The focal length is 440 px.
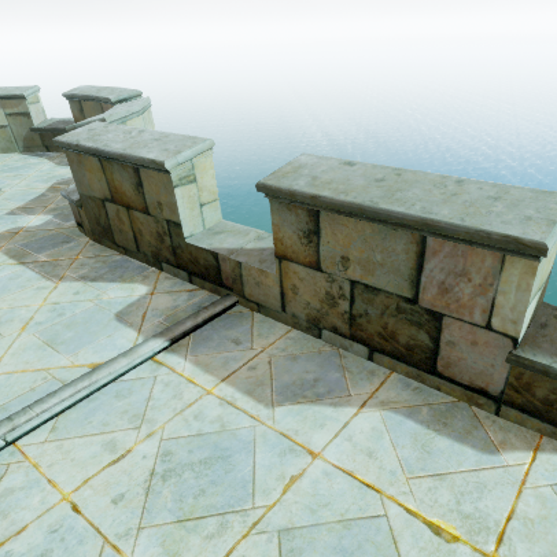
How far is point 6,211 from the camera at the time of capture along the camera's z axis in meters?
8.39

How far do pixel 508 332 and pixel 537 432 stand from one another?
33.1 inches

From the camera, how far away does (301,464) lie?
9.73 feet

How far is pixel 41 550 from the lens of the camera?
263cm

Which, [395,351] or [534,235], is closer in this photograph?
[534,235]

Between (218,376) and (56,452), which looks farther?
(218,376)

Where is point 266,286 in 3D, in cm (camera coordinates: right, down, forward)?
(-10, 9, 445)

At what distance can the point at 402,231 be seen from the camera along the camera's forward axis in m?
3.11

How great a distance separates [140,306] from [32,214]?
4.34 meters

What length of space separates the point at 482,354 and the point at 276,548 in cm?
190

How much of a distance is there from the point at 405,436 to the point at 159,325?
9.08 ft

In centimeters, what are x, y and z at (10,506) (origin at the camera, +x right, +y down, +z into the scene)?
(-173, 149, 293)

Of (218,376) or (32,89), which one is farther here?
(32,89)

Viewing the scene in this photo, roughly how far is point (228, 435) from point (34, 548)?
4.29ft

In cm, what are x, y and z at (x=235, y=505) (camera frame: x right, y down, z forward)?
(-27, 145, 274)

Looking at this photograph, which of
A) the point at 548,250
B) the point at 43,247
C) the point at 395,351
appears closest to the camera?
the point at 548,250

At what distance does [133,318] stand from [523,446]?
153 inches

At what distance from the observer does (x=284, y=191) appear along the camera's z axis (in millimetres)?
3658

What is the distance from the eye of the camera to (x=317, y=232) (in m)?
3.68

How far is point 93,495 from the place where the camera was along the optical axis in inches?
115

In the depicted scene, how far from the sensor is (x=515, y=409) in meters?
3.02

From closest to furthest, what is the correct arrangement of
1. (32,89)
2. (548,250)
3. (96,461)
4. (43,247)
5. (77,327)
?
(548,250)
(96,461)
(77,327)
(43,247)
(32,89)

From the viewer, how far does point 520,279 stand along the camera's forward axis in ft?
8.67
